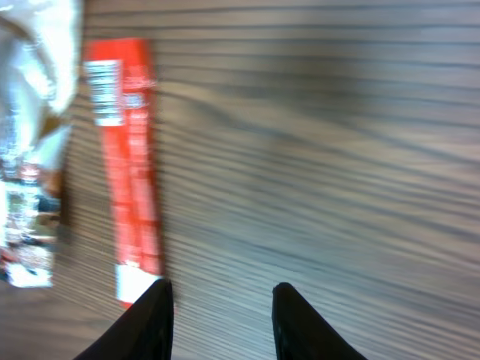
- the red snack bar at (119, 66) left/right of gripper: left
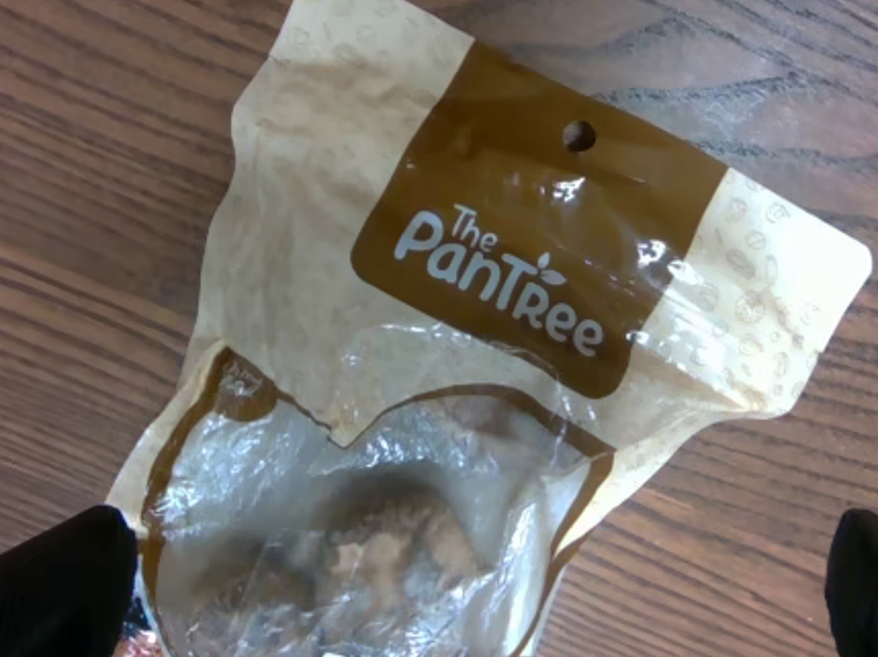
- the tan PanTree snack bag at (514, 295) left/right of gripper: right
